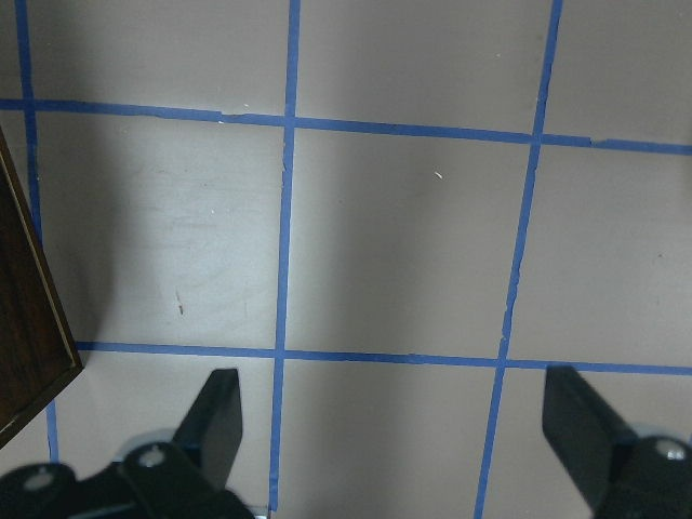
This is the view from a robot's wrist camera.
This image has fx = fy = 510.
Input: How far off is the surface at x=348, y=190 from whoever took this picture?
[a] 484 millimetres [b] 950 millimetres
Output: [a]
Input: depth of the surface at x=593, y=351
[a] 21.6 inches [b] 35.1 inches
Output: [a]
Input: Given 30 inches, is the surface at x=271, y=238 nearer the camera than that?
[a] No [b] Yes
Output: [b]
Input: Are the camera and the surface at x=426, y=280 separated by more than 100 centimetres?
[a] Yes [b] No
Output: [b]
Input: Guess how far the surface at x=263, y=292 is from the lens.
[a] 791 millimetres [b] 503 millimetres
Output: [b]
